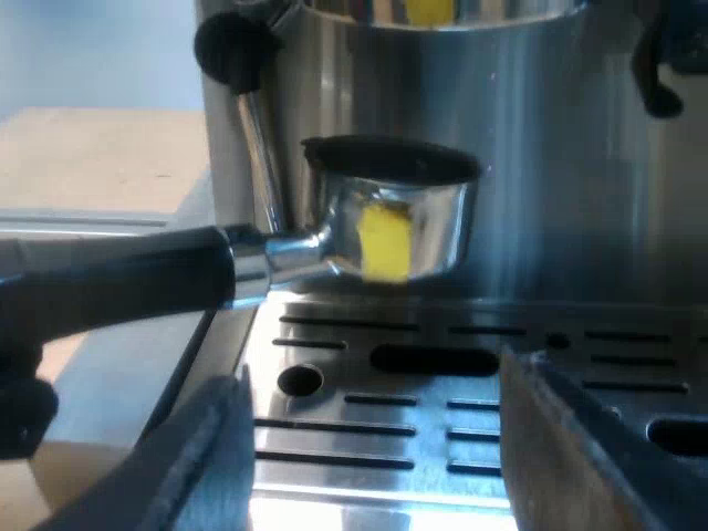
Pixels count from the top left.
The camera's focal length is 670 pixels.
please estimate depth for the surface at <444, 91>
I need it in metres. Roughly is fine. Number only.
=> 0.27
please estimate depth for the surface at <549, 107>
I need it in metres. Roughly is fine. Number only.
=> 0.27
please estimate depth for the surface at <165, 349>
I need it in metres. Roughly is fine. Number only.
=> 0.31
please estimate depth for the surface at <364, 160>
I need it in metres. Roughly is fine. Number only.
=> 0.23
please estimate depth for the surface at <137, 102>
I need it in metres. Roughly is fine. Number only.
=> 0.71
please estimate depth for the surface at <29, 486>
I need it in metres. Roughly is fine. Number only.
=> 0.31
